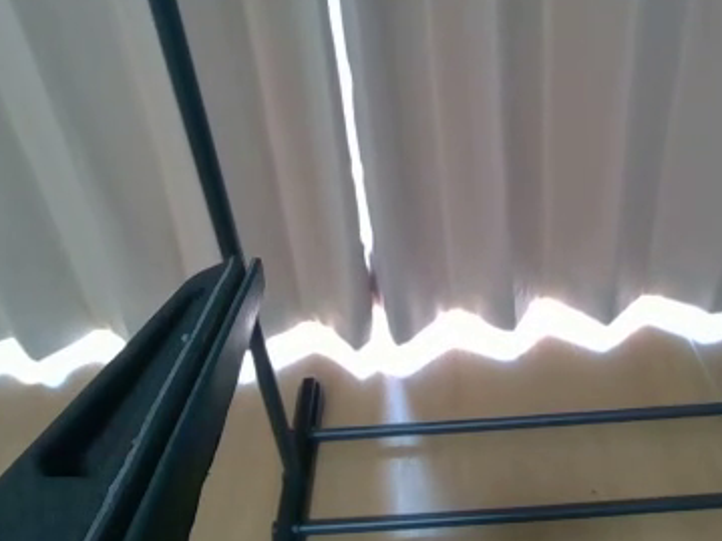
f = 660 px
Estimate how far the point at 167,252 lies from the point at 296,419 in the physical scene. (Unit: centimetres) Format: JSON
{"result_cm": 33.7}
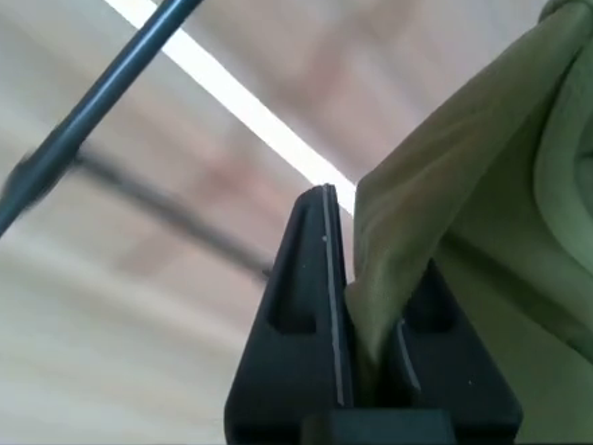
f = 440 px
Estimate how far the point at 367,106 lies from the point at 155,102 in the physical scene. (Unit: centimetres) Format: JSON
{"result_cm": 36.0}
